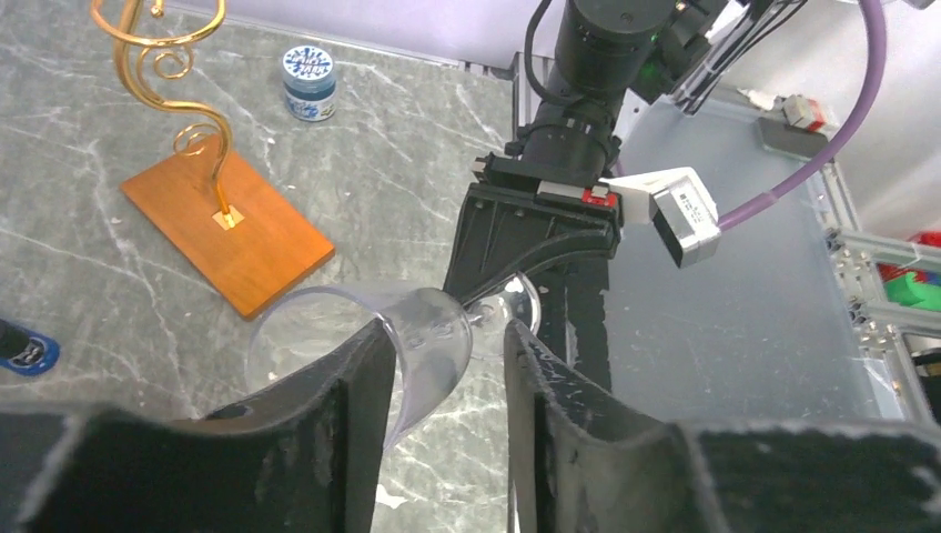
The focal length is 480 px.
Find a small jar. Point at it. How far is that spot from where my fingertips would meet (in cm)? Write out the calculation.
Where the fingertips would meet: pixel (449, 325), depth: about 14.9 cm
Small jar: pixel (309, 77), depth: about 57.7 cm
Forward = object depth - fingertip depth = 57.7 - 14.9 = 42.8 cm
Right of the fingertips: about -18.8 cm
Down from the fingertips: about -25.0 cm
Straight-line distance = sqrt(forward^2 + right^2 + down^2) = sqrt(42.8^2 + (-18.8)^2 + (-25.0)^2) = 53.0 cm
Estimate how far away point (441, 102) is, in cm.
69.8
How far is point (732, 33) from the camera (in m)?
0.70
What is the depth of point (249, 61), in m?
0.66
